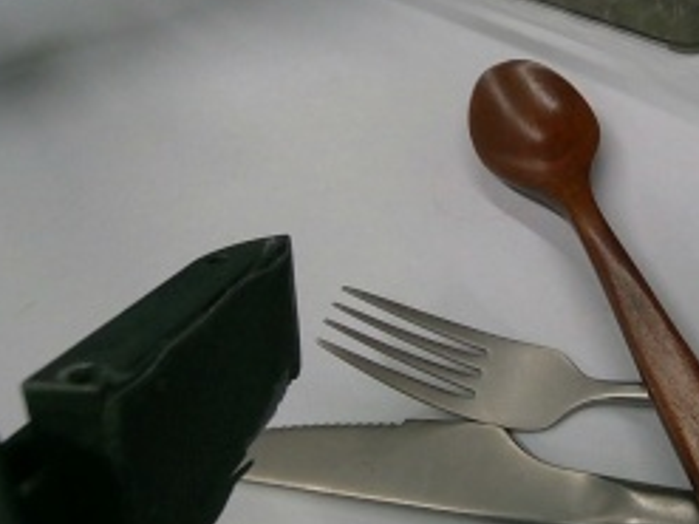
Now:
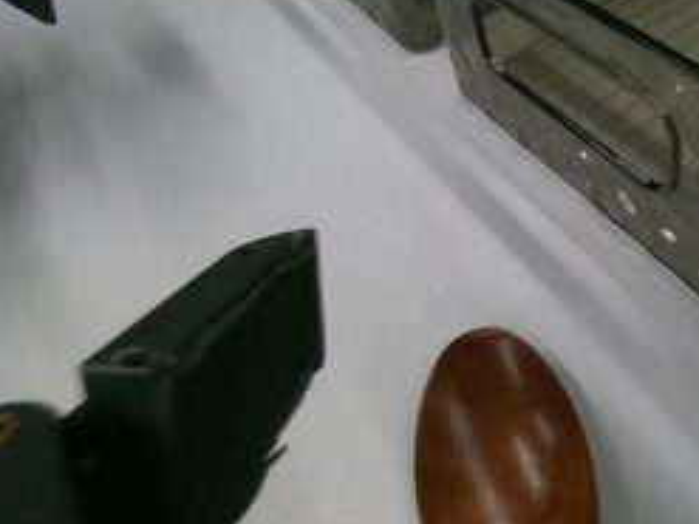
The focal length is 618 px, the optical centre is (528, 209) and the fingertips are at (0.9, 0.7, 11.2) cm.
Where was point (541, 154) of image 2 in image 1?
out of view
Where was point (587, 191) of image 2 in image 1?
[566, 3]
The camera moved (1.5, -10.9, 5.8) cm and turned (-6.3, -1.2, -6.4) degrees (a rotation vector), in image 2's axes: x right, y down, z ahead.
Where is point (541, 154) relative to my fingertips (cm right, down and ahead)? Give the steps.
Match in image 1: out of view, so can't triangulate
Depth by eye ≈ 20.8 cm
Right of the camera = (x - centre x) * depth / focal length = (541 - 528) * 20.8 / 618 = 0.4 cm
Down from the camera = (y - centre y) * depth / focal length = (154 - 209) * 20.8 / 618 = -1.9 cm
From the fingertips = (right, down, depth) - fingertips = (0.4, -1.9, 20.8) - (0.9, 0.7, 11.2) = (-0.5, -2.6, 9.6) cm
Is that point where the fingertips would close? no
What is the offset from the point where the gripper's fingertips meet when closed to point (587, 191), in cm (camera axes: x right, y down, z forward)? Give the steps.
Match in image 1: (566, 3)
Lens distortion: small
Corrected for the turn = (566, 3) rotated by (6.3, 1.2, 6.4) degrees = (609, -69)
Disparity in y = -69 - 191 = -260 px
Pixels from centre = -69 - 209 = -278 px
Depth = (focal length * move down - pixels from centre * move ahead) / disparity = (618 * (-10.9) - (-278) * 5.8) / (-260) = (-6736.2 - (-1612.4)) / (-260) = -5123.8 / (-260) = 19.7 cm
Right of the camera = (x - centre x) * depth / focal length = (587 - 528) * 19.7 / 618 = 1.9 cm
Down from the camera = (y - centre y) * depth / focal length = (191 - 209) * 19.7 / 618 = -0.6 cm
From the fingertips = (right, down, depth) - fingertips = (1.9, -0.6, 19.7) - (0.9, 0.7, 11.2) = (1.0, -1.3, 8.5) cm
Is that point where the fingertips would close? no
